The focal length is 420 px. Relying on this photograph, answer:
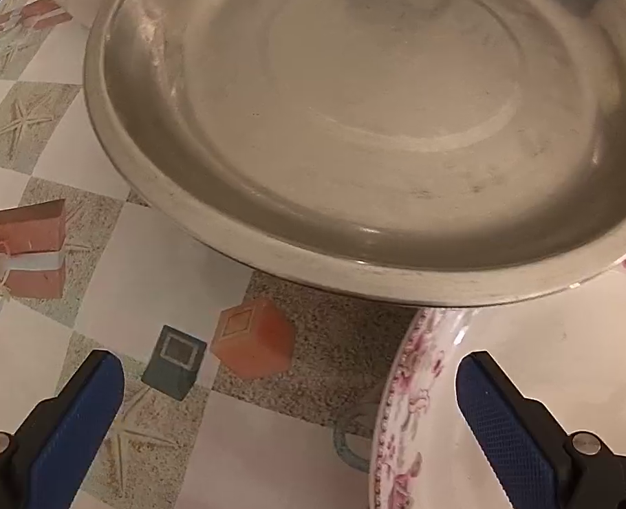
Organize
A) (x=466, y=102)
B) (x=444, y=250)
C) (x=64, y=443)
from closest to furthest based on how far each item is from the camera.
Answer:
(x=64, y=443) < (x=444, y=250) < (x=466, y=102)

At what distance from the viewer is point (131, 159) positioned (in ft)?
0.343

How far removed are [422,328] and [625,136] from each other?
0.107 metres

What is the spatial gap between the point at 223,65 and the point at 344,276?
0.113m

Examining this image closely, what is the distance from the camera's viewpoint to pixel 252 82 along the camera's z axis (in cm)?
15.3

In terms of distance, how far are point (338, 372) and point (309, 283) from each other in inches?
2.62

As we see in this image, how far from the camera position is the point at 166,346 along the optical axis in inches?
5.92

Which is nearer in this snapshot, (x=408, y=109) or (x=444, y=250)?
(x=444, y=250)

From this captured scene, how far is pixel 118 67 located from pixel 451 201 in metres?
0.124

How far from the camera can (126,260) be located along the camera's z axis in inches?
6.41

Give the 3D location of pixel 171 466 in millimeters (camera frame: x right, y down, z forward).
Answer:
(-51, 79, 136)

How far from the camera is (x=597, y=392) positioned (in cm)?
12.9

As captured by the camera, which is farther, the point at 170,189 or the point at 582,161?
the point at 582,161

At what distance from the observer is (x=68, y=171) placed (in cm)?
17.9

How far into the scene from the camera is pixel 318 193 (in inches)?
5.41

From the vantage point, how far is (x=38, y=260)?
0.166 m

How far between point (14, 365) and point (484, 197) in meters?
0.204

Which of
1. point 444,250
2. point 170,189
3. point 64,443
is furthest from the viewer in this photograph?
point 444,250

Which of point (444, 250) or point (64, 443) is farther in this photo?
point (444, 250)

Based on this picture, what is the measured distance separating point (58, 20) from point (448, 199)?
28.1 cm

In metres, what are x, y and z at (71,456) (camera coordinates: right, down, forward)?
(-0.051, 0.045, 0.073)

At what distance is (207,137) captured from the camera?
142mm

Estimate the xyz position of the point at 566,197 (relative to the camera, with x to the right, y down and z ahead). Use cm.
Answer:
(8.8, -1.9, 12.7)
